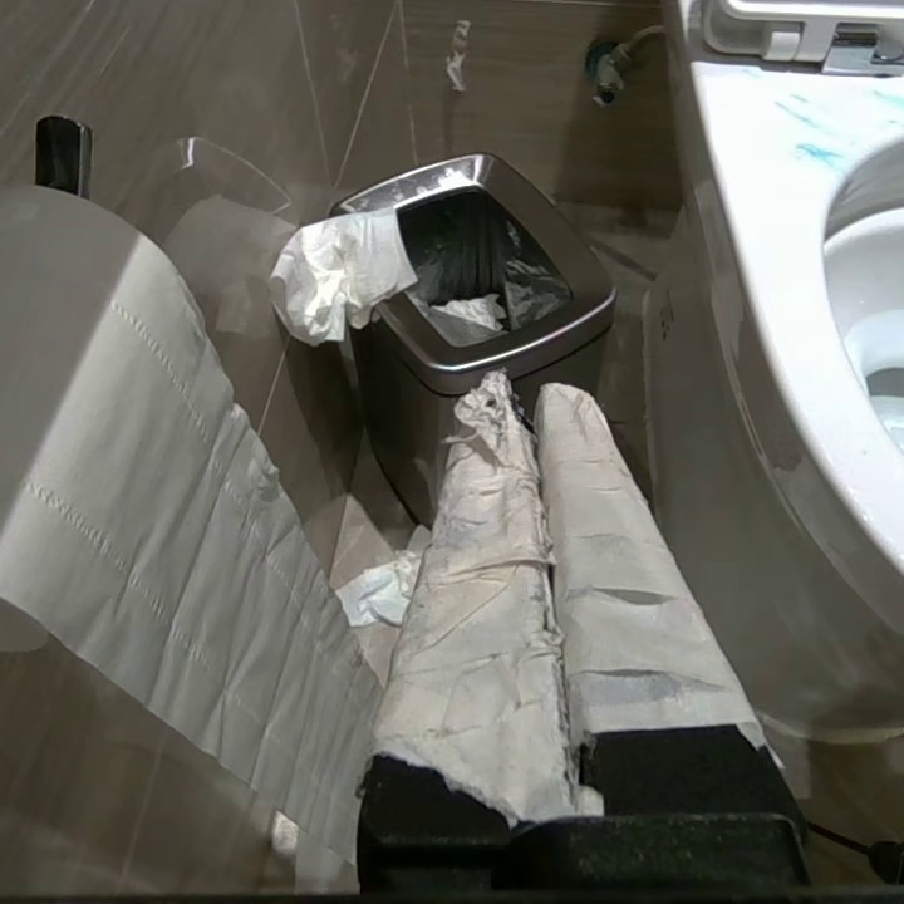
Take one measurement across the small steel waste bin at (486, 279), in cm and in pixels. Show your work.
Physical size ~ 22.2 cm
Opposite edges: (359, 385), (562, 217)
Apparent size = sqrt((562 - 359)**2 + (385 - 217)**2) = 264 px
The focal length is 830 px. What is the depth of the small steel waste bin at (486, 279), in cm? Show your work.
Depth = focal length * physical size / apparent size = 830 * 22.2 / 264 = 69.8 cm
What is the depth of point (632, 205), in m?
1.117
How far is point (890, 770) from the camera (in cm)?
72.5
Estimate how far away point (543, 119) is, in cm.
103.1
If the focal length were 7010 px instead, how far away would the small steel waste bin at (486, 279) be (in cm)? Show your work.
Depth = focal length * physical size / apparent size = 7010 * 22.2 / 264 = 589.5 cm
